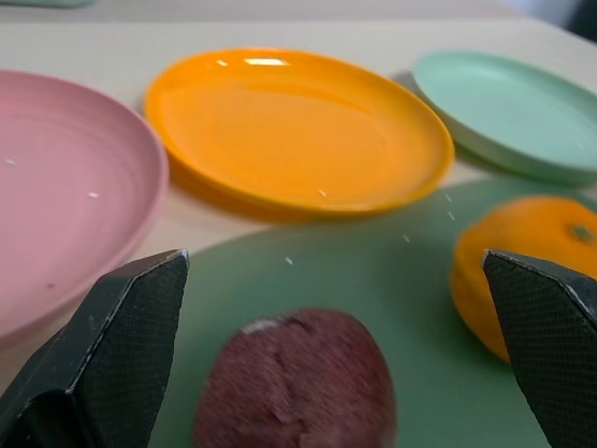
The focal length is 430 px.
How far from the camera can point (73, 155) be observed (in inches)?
9.00

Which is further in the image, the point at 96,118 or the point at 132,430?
the point at 96,118

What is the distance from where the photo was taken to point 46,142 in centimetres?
23.3

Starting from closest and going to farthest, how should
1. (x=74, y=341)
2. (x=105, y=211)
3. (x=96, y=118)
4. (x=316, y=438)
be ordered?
(x=74, y=341) → (x=316, y=438) → (x=105, y=211) → (x=96, y=118)

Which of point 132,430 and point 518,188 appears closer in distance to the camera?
point 132,430

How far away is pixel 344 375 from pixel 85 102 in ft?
0.74

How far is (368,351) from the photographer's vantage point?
11.9 centimetres

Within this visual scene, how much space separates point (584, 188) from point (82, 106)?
13.45 inches

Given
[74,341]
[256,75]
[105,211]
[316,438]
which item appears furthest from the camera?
[256,75]

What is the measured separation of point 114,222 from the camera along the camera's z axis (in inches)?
7.75

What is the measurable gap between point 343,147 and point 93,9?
0.980ft

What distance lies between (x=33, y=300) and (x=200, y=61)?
210mm

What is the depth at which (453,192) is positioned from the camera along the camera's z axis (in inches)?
10.64

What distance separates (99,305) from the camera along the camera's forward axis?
6.8 centimetres

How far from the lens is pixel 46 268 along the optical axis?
0.17 metres

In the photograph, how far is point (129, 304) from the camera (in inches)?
2.76

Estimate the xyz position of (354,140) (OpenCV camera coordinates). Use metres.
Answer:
(0.039, -0.058, 0.296)

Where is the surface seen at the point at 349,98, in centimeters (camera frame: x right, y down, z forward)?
(4.0, -10.0, 33.7)

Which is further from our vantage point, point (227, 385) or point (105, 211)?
point (105, 211)

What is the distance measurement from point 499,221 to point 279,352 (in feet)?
0.36

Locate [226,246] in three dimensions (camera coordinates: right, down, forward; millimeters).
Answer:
(-35, 11, 204)

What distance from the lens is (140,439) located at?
2.83 inches

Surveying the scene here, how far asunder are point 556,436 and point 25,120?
11.06 inches
